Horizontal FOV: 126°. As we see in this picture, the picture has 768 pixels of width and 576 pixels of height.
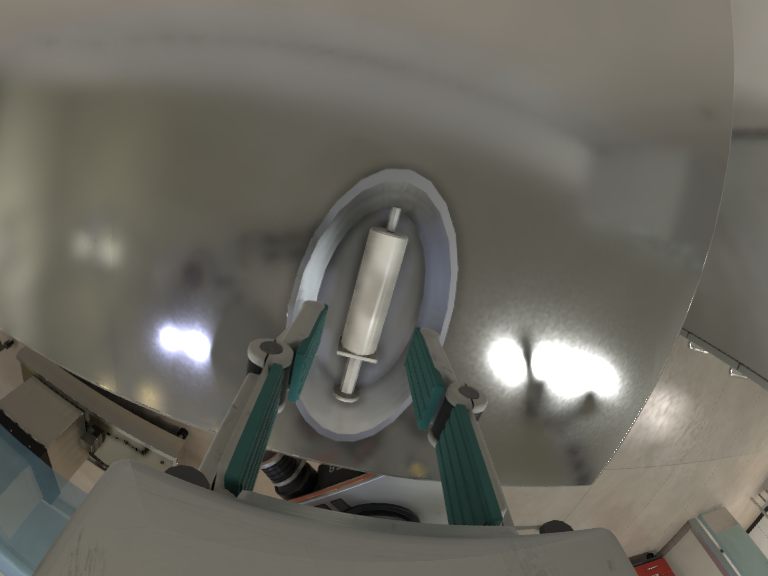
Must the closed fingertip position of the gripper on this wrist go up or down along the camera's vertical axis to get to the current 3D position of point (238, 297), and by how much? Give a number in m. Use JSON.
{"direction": "up", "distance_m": 0.024}

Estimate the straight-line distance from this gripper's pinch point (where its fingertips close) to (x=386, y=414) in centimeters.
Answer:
8.4

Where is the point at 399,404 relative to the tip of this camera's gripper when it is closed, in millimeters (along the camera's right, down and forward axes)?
(19, 48, 57)

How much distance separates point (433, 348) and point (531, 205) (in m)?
0.133

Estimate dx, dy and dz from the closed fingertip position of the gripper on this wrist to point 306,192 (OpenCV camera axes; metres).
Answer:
(-0.042, -0.093, 0.049)

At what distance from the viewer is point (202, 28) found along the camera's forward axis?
0.587 ft

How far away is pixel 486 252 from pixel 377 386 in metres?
0.125

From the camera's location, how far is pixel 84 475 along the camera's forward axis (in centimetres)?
136.0

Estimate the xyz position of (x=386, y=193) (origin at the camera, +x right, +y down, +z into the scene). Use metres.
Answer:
(0.001, -0.055, 0.200)

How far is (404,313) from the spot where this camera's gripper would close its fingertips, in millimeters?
77

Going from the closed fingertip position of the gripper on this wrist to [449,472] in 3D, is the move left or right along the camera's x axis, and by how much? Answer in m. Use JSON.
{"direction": "right", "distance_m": 0.030}

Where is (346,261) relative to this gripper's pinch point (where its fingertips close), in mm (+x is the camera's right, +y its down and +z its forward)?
(-16, -49, 61)

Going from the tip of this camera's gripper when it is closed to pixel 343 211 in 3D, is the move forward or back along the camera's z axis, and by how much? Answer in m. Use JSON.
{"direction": "forward", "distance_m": 0.024}

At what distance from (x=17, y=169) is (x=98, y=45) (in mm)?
153

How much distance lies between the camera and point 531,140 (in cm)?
21.1

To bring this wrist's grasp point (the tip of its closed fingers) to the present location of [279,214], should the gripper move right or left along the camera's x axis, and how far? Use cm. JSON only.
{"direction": "left", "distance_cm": 6.1}

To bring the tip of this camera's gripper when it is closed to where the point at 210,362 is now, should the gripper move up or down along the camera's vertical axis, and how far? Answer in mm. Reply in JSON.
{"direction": "down", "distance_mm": 29}

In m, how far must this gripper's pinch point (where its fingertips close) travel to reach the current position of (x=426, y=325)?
0.071

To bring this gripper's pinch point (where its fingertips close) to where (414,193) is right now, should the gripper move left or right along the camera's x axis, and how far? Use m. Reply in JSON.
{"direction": "right", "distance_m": 0.026}

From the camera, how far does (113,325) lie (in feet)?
0.790
